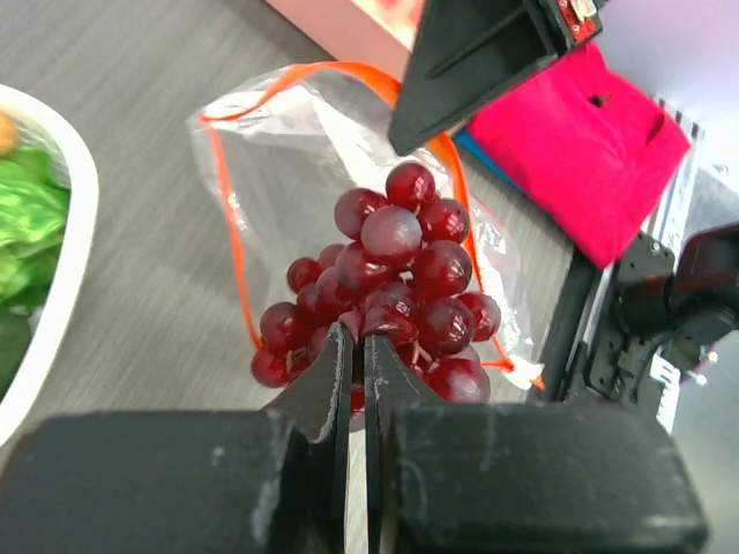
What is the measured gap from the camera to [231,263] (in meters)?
0.374

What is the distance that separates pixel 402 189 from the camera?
175mm

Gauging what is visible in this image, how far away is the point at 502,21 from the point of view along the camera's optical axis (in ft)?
0.610

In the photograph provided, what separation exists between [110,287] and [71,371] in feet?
0.213

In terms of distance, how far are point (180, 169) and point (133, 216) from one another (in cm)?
5.6

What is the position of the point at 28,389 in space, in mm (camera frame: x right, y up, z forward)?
(-181, -58, 237)

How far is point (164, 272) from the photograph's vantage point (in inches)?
14.04

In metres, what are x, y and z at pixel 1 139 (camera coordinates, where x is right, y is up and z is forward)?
(-0.225, 0.086, 0.274)

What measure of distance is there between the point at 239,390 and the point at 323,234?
14.7 cm

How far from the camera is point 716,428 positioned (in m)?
0.491

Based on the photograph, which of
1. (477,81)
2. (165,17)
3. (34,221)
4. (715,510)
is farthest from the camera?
(715,510)

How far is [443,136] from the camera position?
22.0 centimetres

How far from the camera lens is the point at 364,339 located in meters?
0.139

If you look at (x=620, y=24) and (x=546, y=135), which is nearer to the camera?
(x=546, y=135)

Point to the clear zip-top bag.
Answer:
(289, 127)

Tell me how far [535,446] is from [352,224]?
0.488ft

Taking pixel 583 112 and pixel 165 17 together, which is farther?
pixel 583 112

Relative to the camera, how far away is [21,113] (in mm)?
275
